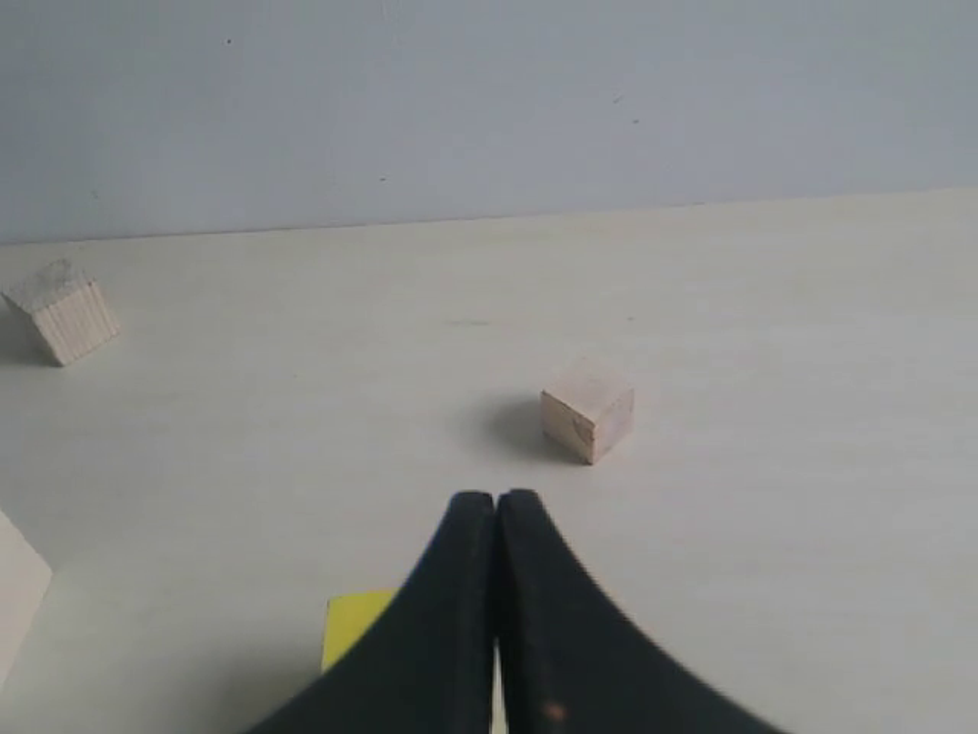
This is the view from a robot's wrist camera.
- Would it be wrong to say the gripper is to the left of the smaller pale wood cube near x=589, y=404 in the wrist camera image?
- No
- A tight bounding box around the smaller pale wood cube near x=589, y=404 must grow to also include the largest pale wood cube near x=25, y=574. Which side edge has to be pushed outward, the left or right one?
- Left
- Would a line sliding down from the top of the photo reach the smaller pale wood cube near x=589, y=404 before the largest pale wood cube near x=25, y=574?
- Yes
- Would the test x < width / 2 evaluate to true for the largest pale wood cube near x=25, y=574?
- Yes
